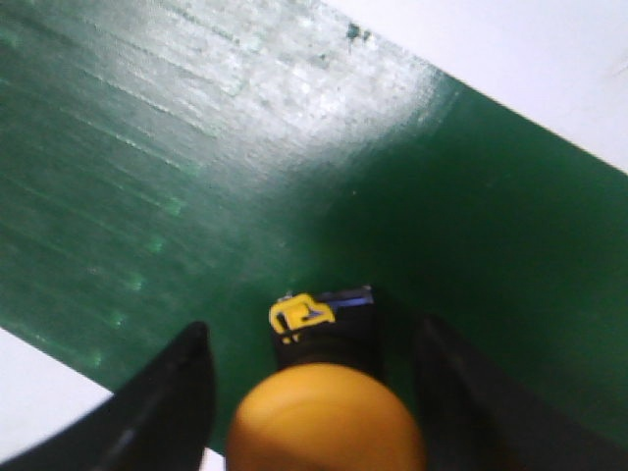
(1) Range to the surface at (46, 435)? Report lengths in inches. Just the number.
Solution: 9.7
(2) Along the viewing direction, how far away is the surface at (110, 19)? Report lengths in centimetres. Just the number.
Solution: 15.5
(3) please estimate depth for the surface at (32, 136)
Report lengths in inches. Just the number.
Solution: 6.4
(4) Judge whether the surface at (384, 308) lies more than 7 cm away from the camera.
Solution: Yes
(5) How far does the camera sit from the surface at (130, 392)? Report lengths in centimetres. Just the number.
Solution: 8.2
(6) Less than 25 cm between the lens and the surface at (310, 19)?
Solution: Yes
